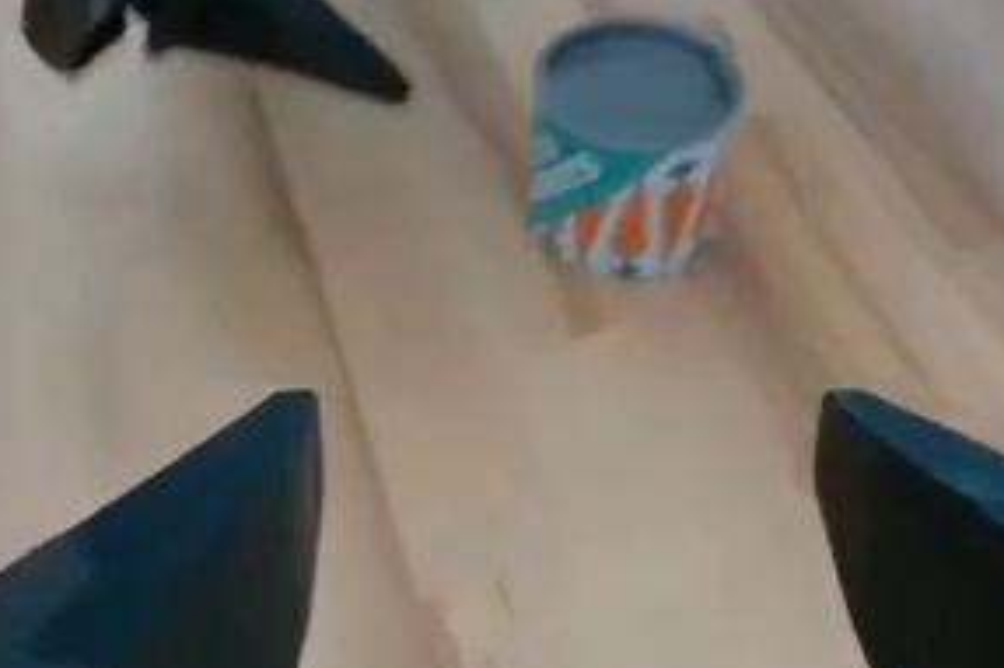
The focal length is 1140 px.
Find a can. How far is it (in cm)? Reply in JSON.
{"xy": [638, 85], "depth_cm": 35.6}
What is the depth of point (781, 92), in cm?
43.7
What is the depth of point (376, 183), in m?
0.397
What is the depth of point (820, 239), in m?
0.384
